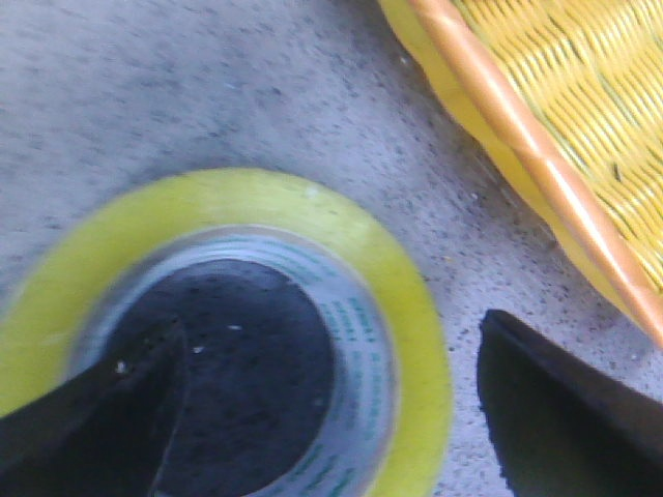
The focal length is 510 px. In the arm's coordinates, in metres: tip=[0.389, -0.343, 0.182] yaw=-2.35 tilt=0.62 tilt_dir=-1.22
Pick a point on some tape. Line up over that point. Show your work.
Tape: pixel (380, 442)
Spot straight below the gripper: (275, 357)
Gap right in the picture: about 0.037 m
Gap up in the picture: about -0.028 m
Picture right, in the arm's axes = (cos(yaw), sin(yaw)) = (cos(-2.35), sin(-2.35)) = (-0.703, -0.711)
Picture up, in the arm's axes = (-sin(yaw), cos(yaw)) = (0.711, -0.703)
Move = gap right * picture right + gap up * picture up = 0.037 * (-0.703, -0.711) + (-0.028) * (0.711, -0.703) = (-0.046, -0.007) m
Target = tip + move = (0.389, -0.343) + (-0.046, -0.007) = (0.343, -0.350) m
Length of the move = sqrt((-0.046)^2 + (-0.007)^2) = 0.047 m
Already lined up (within 0.02 m)? 0.047 >= 0.02, so no
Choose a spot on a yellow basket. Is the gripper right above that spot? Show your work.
Yellow basket: pixel (553, 82)
Spot straight below the gripper: (275, 357)
Gap right in the picture: about 0.095 m
Gap up in the picture: about 0.104 m
Picture right, in the arm's axes = (cos(yaw), sin(yaw)) = (cos(-2.35), sin(-2.35)) = (-0.703, -0.711)
Picture up, in the arm's axes = (-sin(yaw), cos(yaw)) = (0.711, -0.703)
Move = gap right * picture right + gap up * picture up = 0.095 * (-0.703, -0.711) + 0.104 * (0.711, -0.703) = (0.007, -0.141) m
Target = tip + move = (0.389, -0.343) + (0.007, -0.141) = (0.396, -0.484) m
Length of the move = sqrt(0.007^2 + (-0.141)^2) = 0.141 m
Lined up (within 0.02 m)? 0.141 >= 0.02, so no
